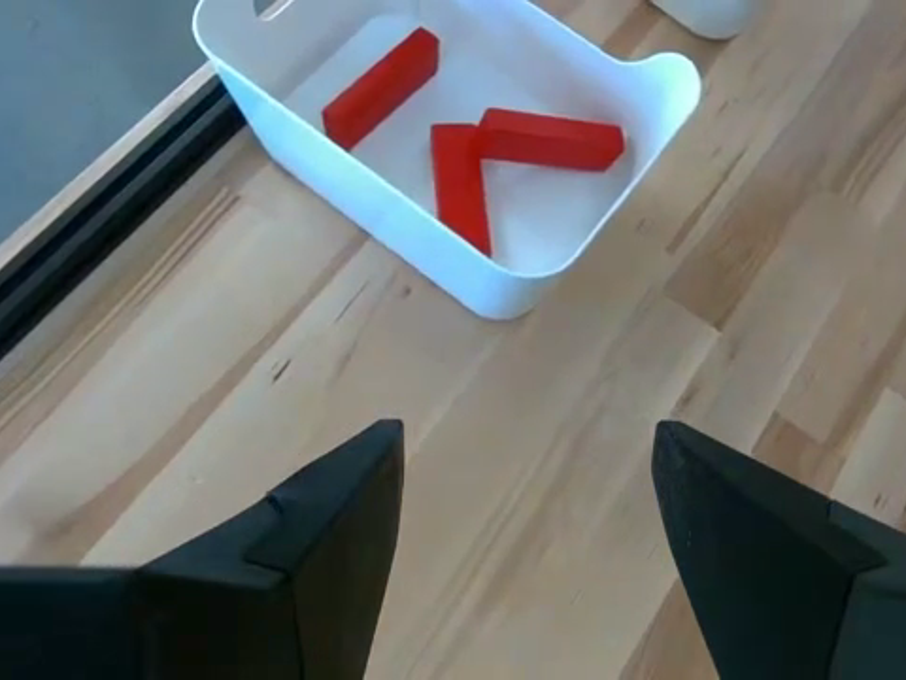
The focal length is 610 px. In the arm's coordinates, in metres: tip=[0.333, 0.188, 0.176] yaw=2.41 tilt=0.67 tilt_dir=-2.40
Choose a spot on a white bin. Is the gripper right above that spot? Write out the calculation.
White bin: pixel (499, 284)
Going straight down, the gripper lands at: (476, 512)
Gap right in the image ≈ 0.006 m
Gap up in the image ≈ 0.089 m
Image right, in the arm's axes = (cos(yaw), sin(yaw)) = (cos(2.41), sin(2.41)) = (-0.744, 0.668)
Image up, in the arm's axes = (-sin(yaw), cos(yaw)) = (-0.668, -0.744)
Move = gap right × image right + gap up × image up = 0.006 × (-0.744, 0.668) + 0.089 × (-0.668, -0.744) = (-0.064, -0.062) m
New position = tip + move = (0.333, 0.188) + (-0.064, -0.062) = (0.269, 0.126) m
Length of the move = √((-0.064)² + (-0.062)²) = 0.089 m
Lined up (within 0.02 m)? 0.089 ≥ 0.02, so no
